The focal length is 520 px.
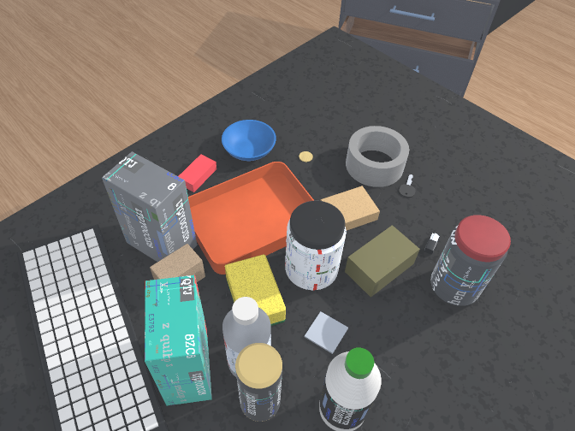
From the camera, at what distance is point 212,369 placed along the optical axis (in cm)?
70.8

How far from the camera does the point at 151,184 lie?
2.286ft

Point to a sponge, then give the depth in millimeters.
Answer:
(257,286), 743 millimeters

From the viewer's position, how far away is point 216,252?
82.0cm

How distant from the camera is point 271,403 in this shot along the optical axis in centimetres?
61.9

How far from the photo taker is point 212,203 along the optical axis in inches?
34.64

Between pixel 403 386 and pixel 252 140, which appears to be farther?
pixel 252 140

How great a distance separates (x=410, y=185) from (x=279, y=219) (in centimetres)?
24.2

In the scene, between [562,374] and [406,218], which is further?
[406,218]

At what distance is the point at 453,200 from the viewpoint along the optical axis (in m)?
0.905

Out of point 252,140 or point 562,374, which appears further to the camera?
point 252,140

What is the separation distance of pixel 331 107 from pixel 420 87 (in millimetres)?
199

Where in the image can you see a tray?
(246, 215)

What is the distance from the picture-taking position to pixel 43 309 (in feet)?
2.418

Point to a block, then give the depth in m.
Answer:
(381, 260), 0.774 m

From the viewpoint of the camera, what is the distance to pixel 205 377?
617 millimetres

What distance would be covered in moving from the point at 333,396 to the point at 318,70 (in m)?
0.737

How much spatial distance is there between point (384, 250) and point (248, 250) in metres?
0.212

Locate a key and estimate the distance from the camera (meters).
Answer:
[407, 188], 0.914 meters

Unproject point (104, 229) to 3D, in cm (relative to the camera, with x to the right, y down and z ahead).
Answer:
(-30.3, 2.3, 84.4)

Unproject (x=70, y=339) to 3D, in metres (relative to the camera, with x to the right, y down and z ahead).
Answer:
(-0.304, 0.173, 0.712)
